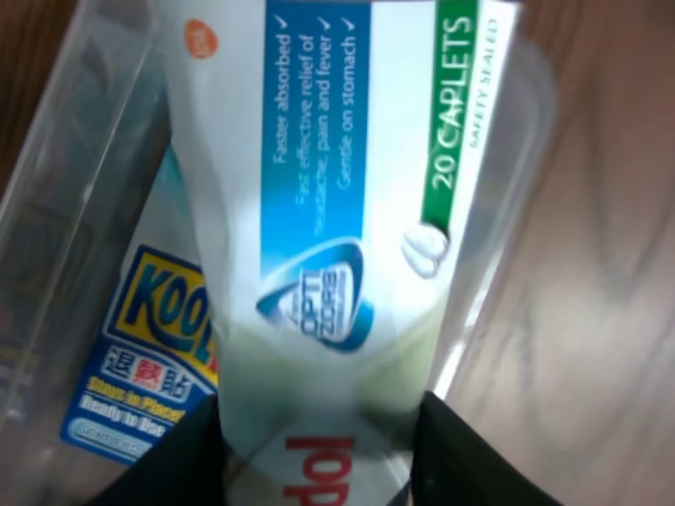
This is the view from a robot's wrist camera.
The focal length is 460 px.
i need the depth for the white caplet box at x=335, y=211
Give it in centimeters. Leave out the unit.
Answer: 6.4
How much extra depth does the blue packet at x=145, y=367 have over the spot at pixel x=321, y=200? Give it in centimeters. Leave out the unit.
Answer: 12.1
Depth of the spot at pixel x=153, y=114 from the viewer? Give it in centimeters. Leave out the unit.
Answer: 21.5
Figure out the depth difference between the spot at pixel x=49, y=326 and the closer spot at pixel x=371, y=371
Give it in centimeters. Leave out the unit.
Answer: 14.2
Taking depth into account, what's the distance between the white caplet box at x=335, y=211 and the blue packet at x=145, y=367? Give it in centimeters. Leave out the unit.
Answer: 15.4
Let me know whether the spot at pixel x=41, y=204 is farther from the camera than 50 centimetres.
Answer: no
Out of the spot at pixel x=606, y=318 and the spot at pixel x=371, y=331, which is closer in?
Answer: spot at pixel x=371, y=331
